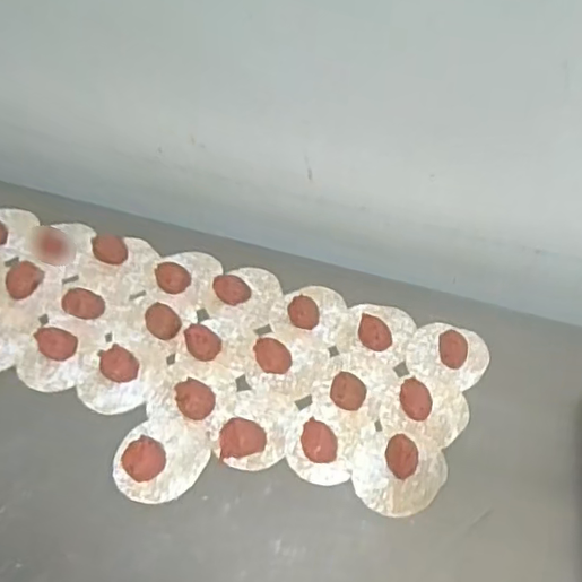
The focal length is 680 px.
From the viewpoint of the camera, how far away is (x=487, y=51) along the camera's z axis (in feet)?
2.153

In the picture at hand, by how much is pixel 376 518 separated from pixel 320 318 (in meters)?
0.229

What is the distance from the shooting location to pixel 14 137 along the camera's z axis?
921 millimetres

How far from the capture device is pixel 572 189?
66.3 centimetres

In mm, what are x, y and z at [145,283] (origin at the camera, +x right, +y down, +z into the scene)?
(-153, -5, 768)

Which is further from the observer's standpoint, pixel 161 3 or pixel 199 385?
pixel 161 3

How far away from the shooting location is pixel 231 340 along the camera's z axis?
70.9 centimetres

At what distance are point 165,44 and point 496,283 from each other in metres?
0.424

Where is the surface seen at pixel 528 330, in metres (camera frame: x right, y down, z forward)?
(0.250, 0.041, 0.694)

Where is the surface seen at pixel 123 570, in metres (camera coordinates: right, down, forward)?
(-0.137, 0.229, 0.560)

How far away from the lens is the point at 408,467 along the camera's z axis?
586 mm

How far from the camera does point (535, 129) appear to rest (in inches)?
26.00

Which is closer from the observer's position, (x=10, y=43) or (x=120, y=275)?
(x=120, y=275)

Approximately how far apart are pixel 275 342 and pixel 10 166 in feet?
1.522

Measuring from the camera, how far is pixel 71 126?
2.934 ft

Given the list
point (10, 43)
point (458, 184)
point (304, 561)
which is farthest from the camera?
point (10, 43)

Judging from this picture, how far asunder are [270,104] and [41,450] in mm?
404

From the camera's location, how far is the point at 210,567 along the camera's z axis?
0.552 m

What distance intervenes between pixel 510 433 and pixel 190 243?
0.413m

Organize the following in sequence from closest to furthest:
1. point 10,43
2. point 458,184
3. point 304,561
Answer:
1. point 304,561
2. point 458,184
3. point 10,43

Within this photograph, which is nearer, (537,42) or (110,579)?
(110,579)

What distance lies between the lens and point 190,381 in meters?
0.673

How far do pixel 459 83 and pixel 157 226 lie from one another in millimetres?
371
